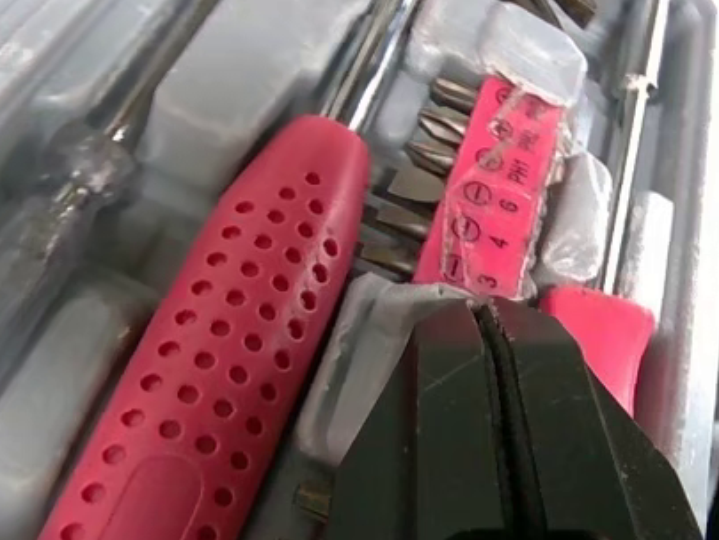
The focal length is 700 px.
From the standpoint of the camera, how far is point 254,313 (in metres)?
0.097

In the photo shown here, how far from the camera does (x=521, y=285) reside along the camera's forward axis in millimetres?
114

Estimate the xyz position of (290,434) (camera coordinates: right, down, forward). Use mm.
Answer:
(-9, 23, 100)

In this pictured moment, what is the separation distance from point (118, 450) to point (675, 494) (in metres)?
0.064

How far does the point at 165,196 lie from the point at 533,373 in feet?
0.221

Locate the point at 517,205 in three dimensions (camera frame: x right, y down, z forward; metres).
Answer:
(0.028, -0.011, 0.119)

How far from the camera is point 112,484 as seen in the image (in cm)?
8.4

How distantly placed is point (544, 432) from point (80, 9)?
3.70 inches

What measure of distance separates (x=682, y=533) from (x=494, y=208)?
0.070 m

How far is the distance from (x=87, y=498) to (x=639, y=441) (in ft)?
0.206

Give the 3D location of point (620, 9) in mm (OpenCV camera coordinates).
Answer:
(64, -64, 165)

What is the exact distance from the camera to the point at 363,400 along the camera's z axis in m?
0.100

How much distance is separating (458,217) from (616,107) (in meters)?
0.059

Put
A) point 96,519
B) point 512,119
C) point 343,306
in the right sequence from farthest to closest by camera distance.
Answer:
point 512,119 → point 343,306 → point 96,519

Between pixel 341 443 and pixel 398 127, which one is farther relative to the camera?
pixel 398 127

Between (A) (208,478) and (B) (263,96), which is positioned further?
(B) (263,96)

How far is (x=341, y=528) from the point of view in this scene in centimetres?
6.1

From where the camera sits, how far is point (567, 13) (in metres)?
0.153

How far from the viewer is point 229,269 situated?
99 millimetres

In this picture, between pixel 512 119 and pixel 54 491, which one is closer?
pixel 54 491

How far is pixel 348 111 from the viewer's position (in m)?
0.121

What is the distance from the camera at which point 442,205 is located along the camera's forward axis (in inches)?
4.63

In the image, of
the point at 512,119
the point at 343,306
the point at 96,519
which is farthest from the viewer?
the point at 512,119
